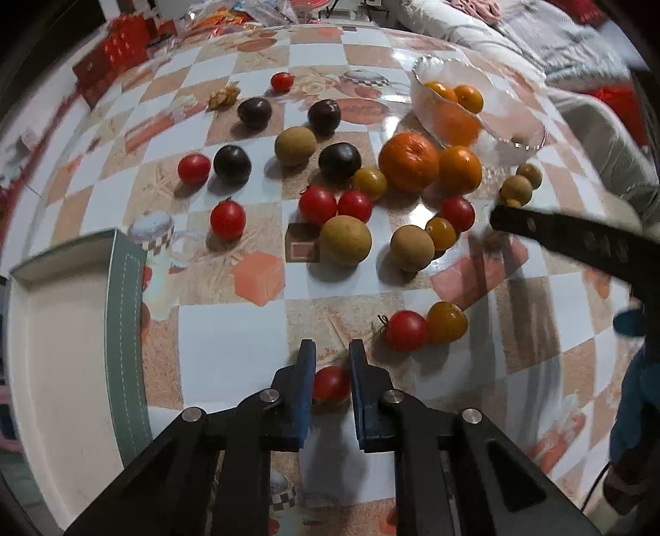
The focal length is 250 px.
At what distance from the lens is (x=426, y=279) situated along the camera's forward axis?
0.491ft

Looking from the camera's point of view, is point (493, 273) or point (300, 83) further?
point (300, 83)

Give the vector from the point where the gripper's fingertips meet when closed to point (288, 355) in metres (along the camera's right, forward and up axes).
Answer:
(-0.024, 0.004, -0.005)

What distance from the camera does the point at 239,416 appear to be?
0.215ft

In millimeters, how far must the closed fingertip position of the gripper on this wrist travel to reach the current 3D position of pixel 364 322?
24

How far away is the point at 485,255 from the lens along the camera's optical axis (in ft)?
0.515

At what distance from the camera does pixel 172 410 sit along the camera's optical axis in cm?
11.9

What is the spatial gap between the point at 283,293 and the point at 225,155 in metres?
0.096

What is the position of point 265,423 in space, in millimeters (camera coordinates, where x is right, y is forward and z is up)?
(-21, 68, -44)

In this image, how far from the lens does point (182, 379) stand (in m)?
0.125

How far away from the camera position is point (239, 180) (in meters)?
0.155

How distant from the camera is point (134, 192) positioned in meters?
0.158

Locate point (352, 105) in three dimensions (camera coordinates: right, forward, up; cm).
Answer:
(1.8, 19.0, 16.0)

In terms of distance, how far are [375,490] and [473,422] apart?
0.102m

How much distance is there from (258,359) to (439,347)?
0.105 m

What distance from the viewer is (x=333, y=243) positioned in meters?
0.129

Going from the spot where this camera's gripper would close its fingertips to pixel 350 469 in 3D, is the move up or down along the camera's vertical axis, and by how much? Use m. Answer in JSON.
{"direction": "down", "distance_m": 0.074}

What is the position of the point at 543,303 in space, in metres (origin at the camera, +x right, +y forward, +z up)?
(0.167, 0.151, -0.017)

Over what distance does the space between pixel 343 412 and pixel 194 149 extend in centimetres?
22.5

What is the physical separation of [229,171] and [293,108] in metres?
0.097

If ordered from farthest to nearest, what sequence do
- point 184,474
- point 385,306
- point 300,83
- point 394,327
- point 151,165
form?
1. point 300,83
2. point 151,165
3. point 385,306
4. point 394,327
5. point 184,474

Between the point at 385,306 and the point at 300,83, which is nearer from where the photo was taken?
the point at 385,306

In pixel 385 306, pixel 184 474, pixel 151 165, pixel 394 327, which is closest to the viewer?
pixel 184 474

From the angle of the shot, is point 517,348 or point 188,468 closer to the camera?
point 188,468

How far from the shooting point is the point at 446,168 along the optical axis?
14.5 cm

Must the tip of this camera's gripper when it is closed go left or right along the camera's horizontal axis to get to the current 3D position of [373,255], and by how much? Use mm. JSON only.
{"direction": "right", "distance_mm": 25}
